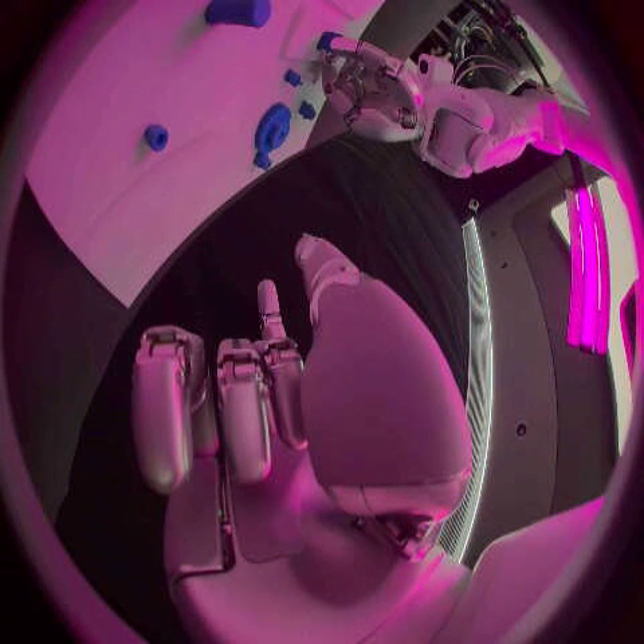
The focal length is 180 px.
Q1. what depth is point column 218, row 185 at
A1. It's about 0.189 m away.

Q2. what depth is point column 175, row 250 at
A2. It's about 0.188 m away.

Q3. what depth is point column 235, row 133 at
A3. It's about 0.148 m away.

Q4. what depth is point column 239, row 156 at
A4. It's about 0.184 m away.

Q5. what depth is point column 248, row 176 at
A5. It's about 0.236 m away.

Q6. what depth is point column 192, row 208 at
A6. It's about 0.174 m away.

